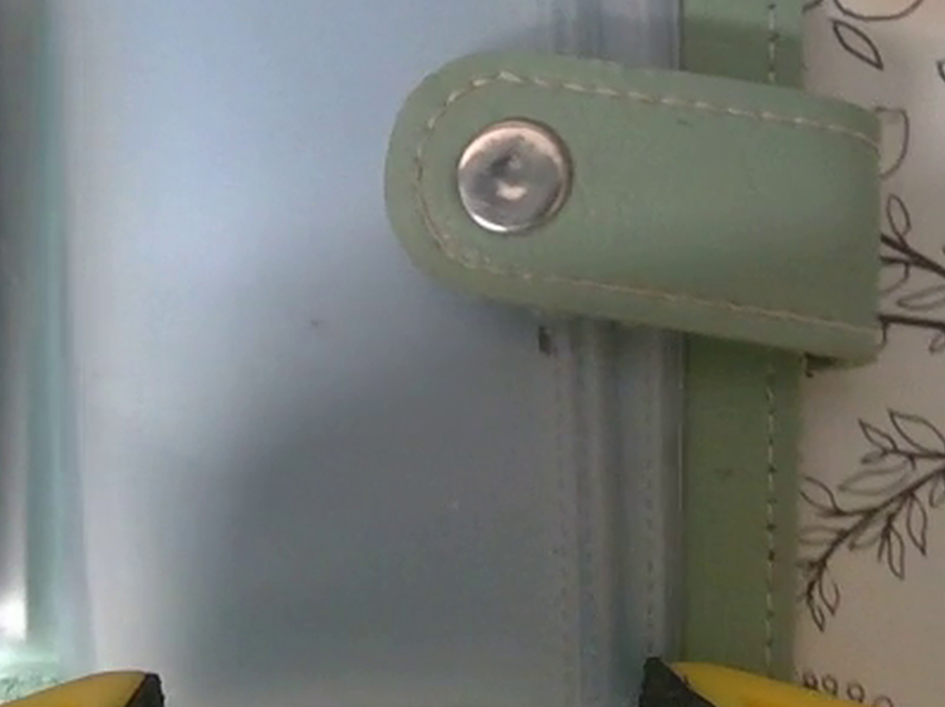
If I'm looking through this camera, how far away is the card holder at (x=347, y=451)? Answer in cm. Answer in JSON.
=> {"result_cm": 9.5}
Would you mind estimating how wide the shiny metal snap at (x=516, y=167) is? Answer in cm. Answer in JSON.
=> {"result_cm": 1.0}
